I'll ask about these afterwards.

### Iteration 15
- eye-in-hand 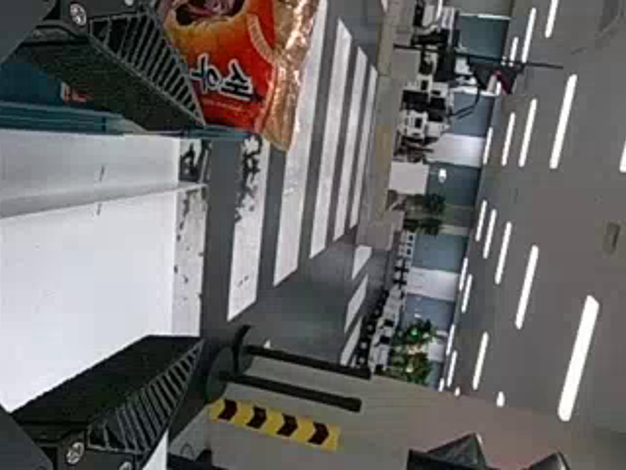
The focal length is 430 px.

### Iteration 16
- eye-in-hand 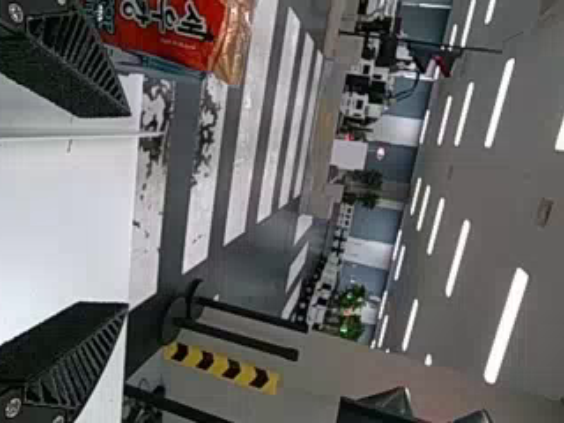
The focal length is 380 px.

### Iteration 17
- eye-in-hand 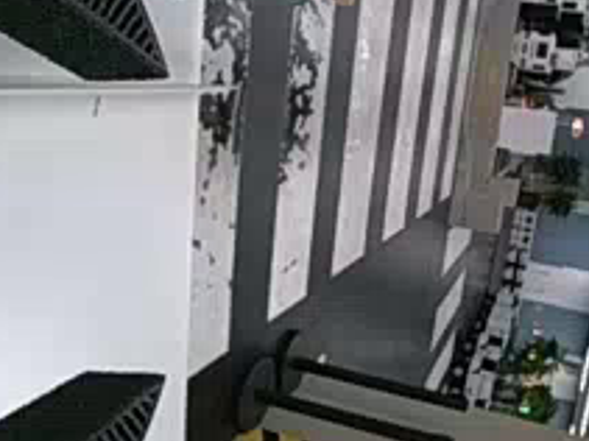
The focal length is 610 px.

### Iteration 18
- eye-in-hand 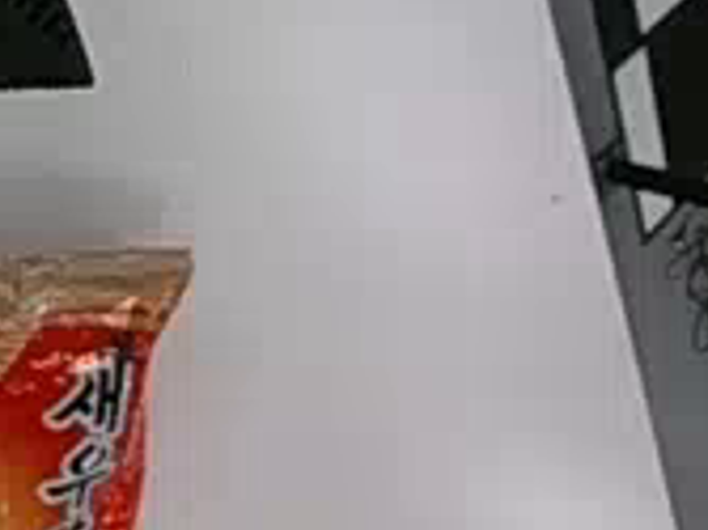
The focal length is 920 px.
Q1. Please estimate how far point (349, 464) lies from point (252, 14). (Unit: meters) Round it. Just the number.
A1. 0.2

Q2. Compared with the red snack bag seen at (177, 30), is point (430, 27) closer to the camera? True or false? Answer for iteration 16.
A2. False

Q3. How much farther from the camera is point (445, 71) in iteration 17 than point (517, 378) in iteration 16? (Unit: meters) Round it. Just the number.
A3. 1.6

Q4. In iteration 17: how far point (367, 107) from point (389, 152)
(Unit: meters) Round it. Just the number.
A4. 0.6

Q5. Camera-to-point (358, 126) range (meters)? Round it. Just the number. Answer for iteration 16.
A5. 10.0

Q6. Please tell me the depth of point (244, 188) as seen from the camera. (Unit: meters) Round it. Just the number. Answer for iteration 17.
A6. 2.3

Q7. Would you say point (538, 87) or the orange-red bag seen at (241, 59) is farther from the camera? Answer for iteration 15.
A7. point (538, 87)

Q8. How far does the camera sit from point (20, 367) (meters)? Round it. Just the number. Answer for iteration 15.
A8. 0.4

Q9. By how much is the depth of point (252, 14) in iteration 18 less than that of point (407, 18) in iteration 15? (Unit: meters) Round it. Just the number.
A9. 6.3

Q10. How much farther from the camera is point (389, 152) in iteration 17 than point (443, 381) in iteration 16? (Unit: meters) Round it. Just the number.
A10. 1.2

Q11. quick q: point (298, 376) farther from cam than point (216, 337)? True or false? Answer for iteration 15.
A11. True

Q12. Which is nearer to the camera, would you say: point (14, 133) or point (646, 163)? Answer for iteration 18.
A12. point (14, 133)

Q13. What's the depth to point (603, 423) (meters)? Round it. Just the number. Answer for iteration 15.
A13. 3.1

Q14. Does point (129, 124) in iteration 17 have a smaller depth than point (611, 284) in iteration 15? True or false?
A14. True

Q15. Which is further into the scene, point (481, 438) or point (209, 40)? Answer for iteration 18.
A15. point (481, 438)

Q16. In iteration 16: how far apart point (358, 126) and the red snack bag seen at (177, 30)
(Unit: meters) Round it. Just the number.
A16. 10.1

